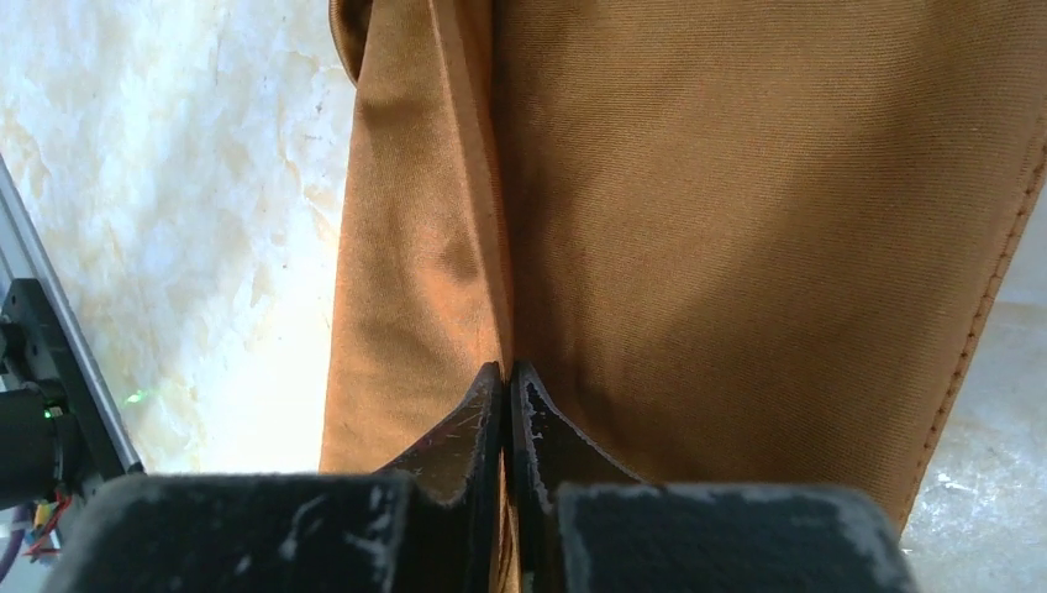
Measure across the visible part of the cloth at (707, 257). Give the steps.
True size ≈ 16.7 cm
Opposite edges: (341, 249), (1006, 264)
Size in the image = √((1006 - 341)² + (264 - 249)²) = 665 px
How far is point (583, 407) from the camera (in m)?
0.141
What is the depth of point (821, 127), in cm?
10.8
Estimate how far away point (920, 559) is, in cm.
10.9
